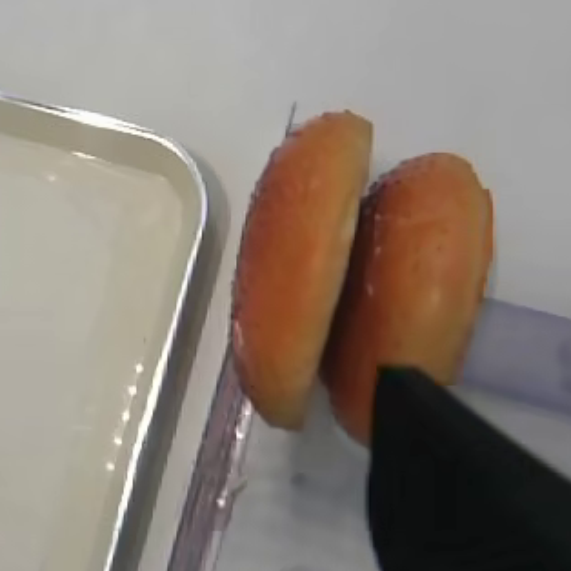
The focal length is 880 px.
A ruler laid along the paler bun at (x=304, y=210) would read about 8.4 centimeters.
